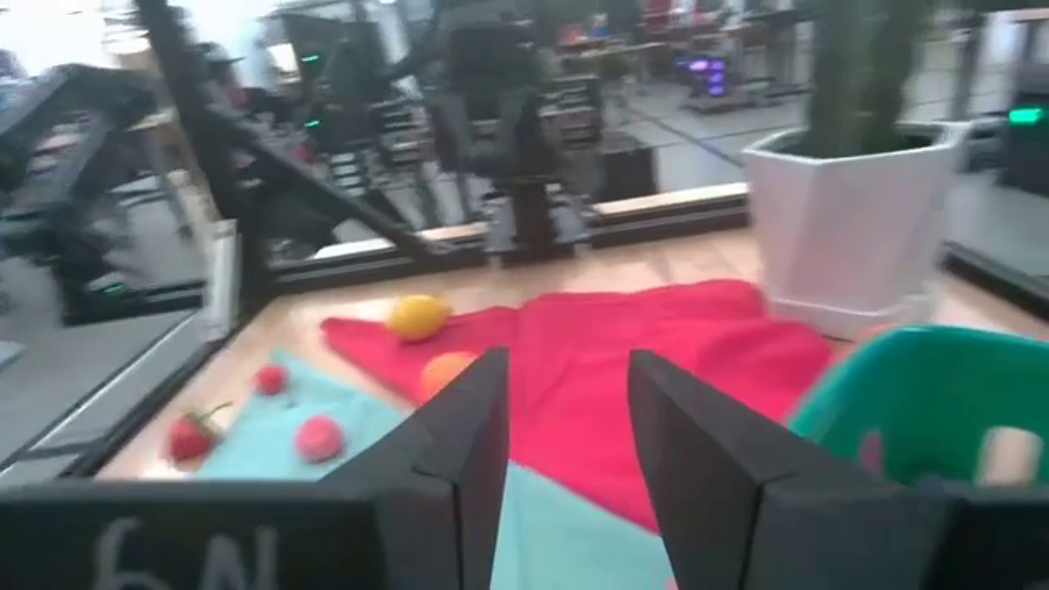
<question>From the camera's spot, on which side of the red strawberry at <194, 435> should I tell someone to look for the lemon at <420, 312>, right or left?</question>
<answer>right</answer>
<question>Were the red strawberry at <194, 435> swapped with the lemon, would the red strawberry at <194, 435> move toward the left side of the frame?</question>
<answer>no</answer>
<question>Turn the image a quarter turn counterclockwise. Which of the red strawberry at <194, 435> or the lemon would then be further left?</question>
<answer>the lemon</answer>
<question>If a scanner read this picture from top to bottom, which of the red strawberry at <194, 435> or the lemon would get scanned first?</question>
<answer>the lemon</answer>
